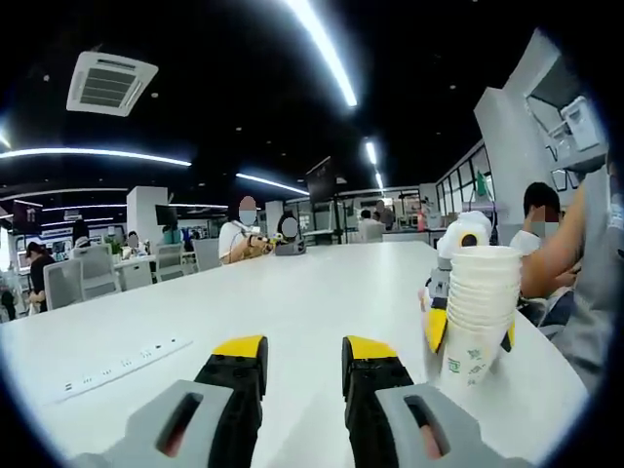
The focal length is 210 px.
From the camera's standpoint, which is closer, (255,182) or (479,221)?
(479,221)

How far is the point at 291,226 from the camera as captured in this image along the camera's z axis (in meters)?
2.126

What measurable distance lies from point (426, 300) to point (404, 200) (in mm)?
5989

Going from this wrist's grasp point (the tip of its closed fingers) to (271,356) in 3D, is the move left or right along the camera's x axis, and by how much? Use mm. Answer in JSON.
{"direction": "left", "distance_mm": 52}

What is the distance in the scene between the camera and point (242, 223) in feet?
4.854

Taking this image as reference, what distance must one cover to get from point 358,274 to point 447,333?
556 millimetres

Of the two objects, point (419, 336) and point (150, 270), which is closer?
point (419, 336)

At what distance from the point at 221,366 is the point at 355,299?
1.366 ft

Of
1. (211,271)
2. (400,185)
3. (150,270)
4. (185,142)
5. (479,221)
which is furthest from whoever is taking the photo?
(400,185)

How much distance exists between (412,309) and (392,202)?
18.693 ft

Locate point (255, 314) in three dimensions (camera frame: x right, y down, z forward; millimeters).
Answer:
(-118, 150, 418)

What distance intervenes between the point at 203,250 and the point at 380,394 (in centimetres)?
177.6

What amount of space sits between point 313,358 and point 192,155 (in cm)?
463.3

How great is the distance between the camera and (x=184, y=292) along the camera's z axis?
0.594 m

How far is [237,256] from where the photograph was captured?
4.586 ft

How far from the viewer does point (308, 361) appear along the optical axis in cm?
24.2

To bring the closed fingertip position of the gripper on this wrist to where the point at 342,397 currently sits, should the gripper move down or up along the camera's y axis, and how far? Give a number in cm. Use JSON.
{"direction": "down", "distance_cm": 10.4}

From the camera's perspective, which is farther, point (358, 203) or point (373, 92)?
point (358, 203)

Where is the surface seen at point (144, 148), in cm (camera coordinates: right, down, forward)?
(-311.9, -180.5, 262.8)

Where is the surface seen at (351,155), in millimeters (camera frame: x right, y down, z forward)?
(1013, -2207, 4725)

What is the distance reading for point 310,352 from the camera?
0.860 feet

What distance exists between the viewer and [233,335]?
1.040 ft

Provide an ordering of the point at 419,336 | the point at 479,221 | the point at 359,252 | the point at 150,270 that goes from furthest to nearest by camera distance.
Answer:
1. the point at 150,270
2. the point at 359,252
3. the point at 419,336
4. the point at 479,221

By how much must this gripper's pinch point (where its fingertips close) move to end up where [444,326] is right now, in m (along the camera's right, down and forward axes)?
(0.124, 0.024, 0.025)

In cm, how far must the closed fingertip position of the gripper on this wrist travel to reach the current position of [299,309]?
32.2

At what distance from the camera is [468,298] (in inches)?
4.61

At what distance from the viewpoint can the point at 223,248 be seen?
1419 millimetres
